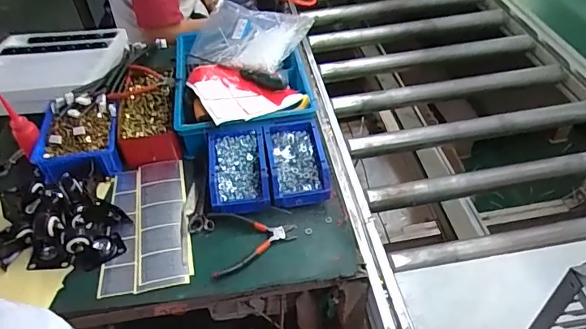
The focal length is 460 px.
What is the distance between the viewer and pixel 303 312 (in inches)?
42.40

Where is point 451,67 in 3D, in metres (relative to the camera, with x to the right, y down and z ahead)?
(0.426, -0.261, 1.232)

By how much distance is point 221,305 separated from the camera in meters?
1.120

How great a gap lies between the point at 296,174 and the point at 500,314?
1.279 ft

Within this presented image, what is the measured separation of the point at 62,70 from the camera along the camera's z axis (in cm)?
106.2

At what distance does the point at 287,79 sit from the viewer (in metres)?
0.983

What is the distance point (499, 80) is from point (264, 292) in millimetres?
799

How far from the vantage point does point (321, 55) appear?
1305 mm

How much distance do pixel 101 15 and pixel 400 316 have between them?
6.619 feet

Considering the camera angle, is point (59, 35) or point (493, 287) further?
point (59, 35)

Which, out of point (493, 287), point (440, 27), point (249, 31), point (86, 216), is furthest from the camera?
point (440, 27)

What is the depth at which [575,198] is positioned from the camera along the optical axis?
1.140 metres

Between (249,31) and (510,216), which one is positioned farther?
(510,216)

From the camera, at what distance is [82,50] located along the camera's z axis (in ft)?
3.645

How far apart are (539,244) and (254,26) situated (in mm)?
741

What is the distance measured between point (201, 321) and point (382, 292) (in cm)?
55.8

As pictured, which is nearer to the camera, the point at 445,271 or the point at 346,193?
the point at 445,271

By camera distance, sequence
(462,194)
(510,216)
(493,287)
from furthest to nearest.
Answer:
(510,216) > (462,194) > (493,287)

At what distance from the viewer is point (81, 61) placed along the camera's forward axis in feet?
3.524

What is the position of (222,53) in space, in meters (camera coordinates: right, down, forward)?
(-0.161, -0.253, 1.048)

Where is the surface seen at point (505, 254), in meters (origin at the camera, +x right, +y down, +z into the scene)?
(0.350, 0.149, 0.755)

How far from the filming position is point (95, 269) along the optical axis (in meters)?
0.736

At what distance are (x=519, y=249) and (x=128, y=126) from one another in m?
0.767
